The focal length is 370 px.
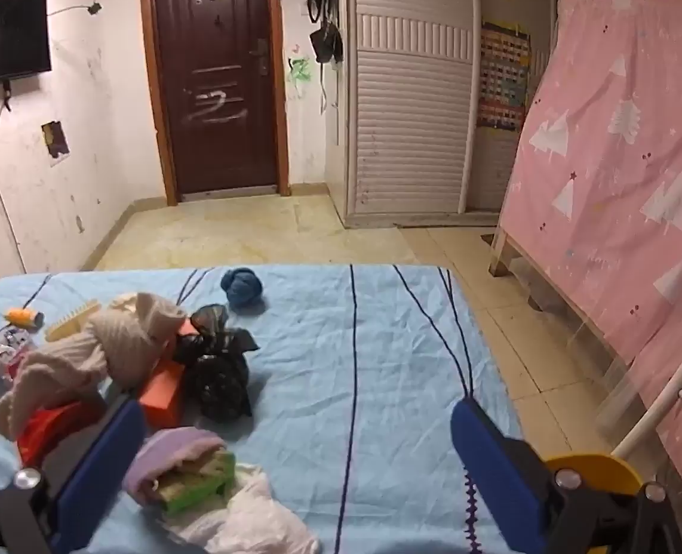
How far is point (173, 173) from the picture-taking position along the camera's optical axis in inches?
91.76

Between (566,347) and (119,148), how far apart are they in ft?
9.412

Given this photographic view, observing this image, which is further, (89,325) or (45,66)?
(45,66)

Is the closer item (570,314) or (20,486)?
(20,486)

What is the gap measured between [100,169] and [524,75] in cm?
265.7

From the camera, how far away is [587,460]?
0.302 m

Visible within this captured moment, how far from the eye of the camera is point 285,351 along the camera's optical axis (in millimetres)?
276

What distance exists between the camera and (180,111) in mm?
2152

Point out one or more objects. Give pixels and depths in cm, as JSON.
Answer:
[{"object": "crumpled white tissue", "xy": [254, 539], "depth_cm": 13.0}]

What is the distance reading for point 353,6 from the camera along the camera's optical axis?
57.75 inches

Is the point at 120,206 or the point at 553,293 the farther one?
the point at 120,206

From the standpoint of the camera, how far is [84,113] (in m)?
1.579

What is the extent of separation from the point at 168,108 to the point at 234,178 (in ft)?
2.316

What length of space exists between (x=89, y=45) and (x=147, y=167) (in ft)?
3.312

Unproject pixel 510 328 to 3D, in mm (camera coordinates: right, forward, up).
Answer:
(731, 1452, -205)

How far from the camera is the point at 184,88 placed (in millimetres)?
2076

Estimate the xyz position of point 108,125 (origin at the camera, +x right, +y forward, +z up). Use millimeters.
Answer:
(-1479, 1920, 1036)

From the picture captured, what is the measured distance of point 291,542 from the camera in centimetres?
13.7
